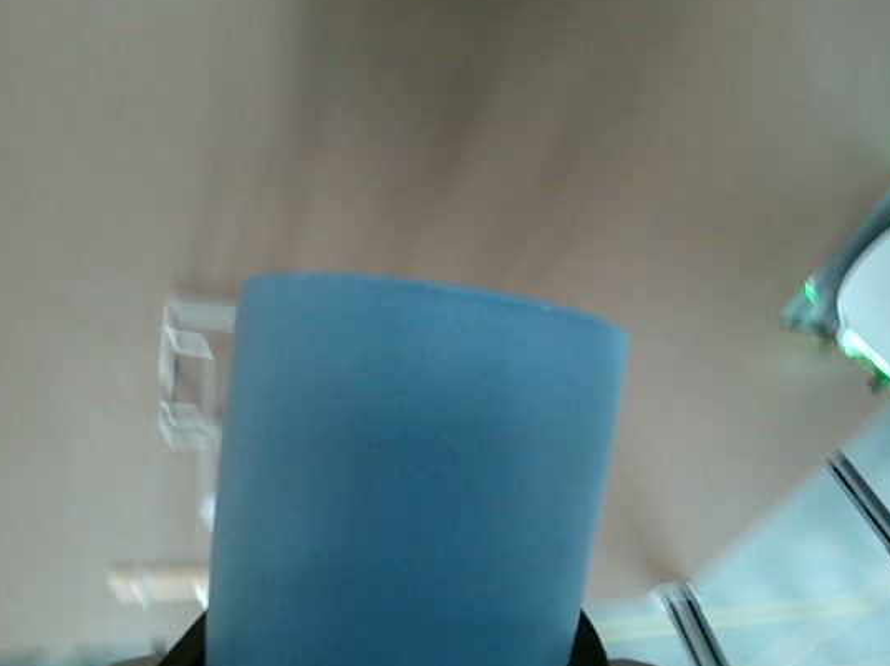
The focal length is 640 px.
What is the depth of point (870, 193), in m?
0.48
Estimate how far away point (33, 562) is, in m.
0.59
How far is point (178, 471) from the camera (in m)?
0.54
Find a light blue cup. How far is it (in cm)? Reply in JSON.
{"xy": [410, 511], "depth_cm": 9.4}
